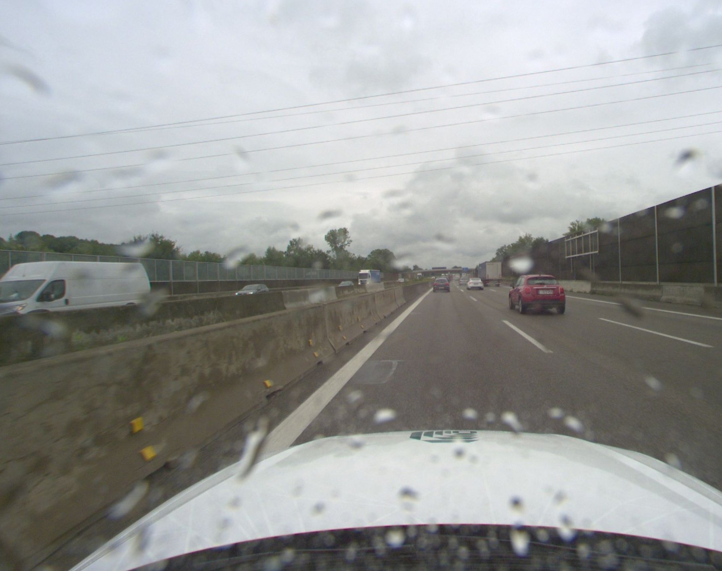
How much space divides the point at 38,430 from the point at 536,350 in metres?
7.15

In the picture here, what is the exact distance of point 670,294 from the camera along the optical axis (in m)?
20.6

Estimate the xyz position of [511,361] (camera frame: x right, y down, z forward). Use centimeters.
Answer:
(263, 132, 679)

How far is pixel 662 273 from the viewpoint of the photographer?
79.4 ft

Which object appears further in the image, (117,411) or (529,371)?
(529,371)

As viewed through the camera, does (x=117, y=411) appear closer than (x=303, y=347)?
Yes

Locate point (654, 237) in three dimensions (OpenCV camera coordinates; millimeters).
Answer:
(20255, -3253, 25026)

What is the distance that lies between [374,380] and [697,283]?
2430 centimetres

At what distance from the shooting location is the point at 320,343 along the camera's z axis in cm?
784

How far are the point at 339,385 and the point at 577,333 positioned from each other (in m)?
6.79

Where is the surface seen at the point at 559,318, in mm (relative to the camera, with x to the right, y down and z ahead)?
(6921, 1143, 13292)

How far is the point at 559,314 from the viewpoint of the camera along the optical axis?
48.3ft

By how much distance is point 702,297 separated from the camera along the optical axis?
1769 cm

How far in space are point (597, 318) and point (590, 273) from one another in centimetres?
2920

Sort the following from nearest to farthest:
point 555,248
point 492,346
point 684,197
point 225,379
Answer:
point 225,379, point 492,346, point 684,197, point 555,248

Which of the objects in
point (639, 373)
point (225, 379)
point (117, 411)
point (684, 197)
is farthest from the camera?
point (684, 197)

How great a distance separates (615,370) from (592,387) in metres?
1.08

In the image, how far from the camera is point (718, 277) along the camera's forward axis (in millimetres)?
18818

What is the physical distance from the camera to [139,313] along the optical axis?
1209 cm

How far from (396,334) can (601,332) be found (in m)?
5.31

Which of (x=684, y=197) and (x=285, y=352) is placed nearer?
(x=285, y=352)

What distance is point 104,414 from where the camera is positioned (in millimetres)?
3239

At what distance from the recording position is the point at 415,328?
464 inches
